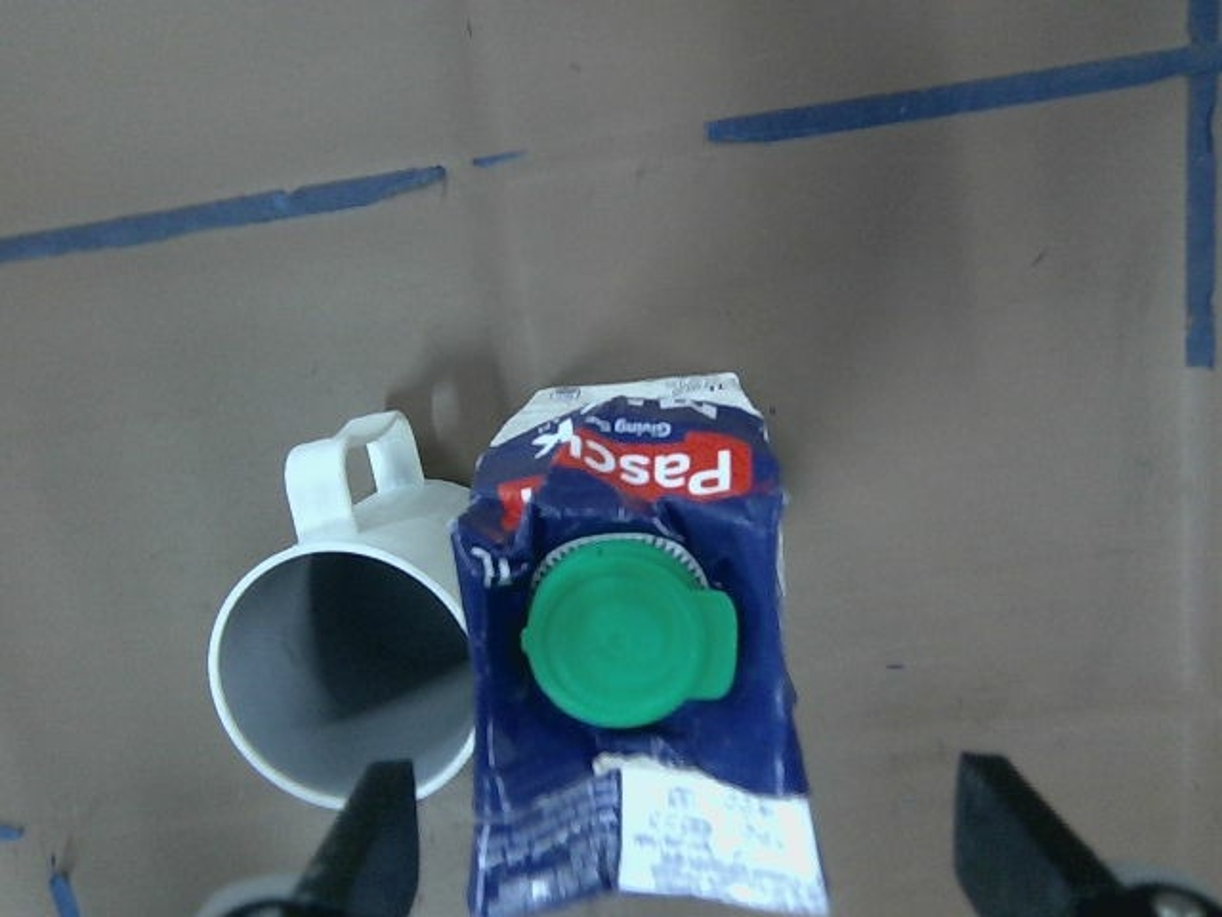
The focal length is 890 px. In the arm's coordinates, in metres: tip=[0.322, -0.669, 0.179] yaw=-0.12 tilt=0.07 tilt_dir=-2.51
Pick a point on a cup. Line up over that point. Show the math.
Cup: at (337, 650)
Where the gripper would land: (679, 758)
Offset right in the image ≈ -0.121 m
Offset up in the image ≈ -0.034 m (measured parallel to the ground, though from here the point appears above the landing spot)
Image right, in the arm's axes = (cos(yaw), sin(yaw)) = (cos(-0.12), sin(-0.12)) = (0.993, -0.120)
Image up, in the arm's axes = (-sin(yaw), cos(yaw)) = (0.120, 0.993)
Move = offset right · image right + offset up · image up = -0.121 · (0.993, -0.120) + (-0.034) · (0.120, 0.993) = (-0.124, -0.019) m
New position = tip + move = (0.322, -0.669) + (-0.124, -0.019) = (0.198, -0.688) m
Distance to move = √((-0.124)² + (-0.019)²) = 0.125 m
Lined up already (within 0.02 m)? 0.125 ≥ 0.02, so no
